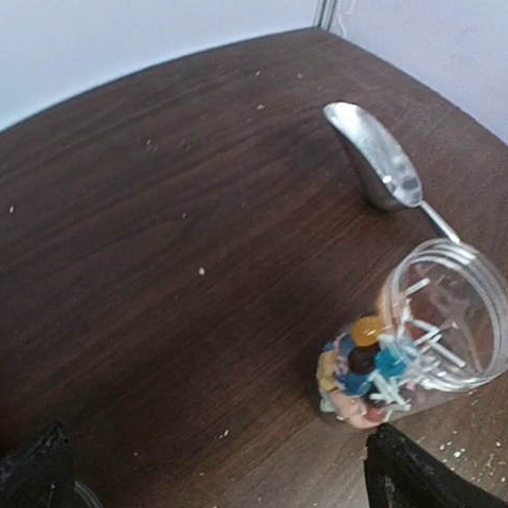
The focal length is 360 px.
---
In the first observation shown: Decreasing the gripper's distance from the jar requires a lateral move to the right.
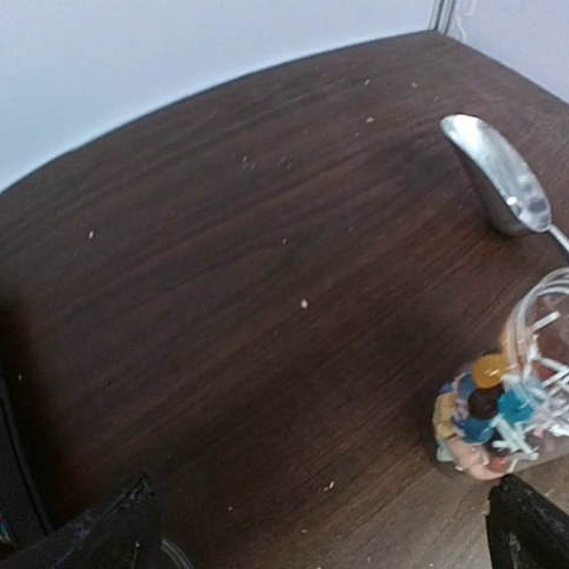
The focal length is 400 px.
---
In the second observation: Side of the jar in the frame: right.
